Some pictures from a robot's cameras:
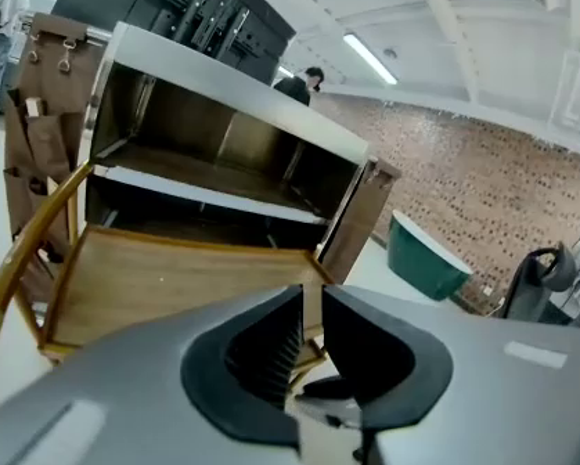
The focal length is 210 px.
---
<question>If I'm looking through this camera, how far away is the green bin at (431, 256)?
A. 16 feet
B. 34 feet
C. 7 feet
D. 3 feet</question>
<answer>C.</answer>
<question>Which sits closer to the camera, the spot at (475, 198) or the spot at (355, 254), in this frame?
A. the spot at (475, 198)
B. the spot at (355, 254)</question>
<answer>B.</answer>
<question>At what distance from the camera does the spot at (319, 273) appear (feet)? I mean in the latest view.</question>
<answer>2 feet.</answer>
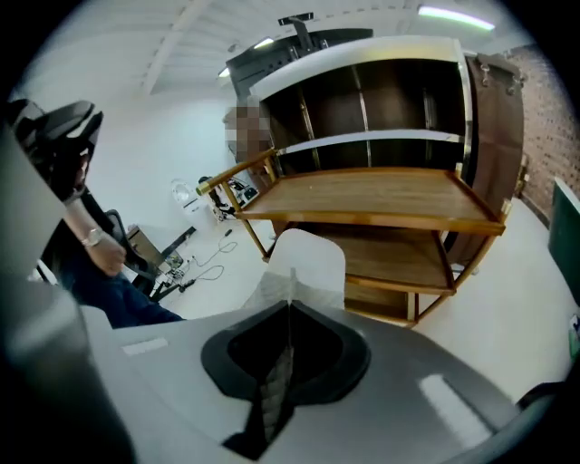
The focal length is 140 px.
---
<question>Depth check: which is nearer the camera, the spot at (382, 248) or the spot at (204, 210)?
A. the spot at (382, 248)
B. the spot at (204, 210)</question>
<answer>A.</answer>
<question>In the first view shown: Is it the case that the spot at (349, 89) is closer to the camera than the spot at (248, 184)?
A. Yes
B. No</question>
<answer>B.</answer>
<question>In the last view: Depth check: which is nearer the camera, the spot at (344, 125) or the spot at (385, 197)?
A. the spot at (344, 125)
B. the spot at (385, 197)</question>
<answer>B.</answer>
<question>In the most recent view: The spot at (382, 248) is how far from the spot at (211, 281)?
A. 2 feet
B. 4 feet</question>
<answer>B.</answer>
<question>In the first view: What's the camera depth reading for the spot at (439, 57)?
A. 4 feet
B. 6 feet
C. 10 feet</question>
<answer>B.</answer>
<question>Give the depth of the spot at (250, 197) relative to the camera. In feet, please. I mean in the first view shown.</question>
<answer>2 feet.</answer>
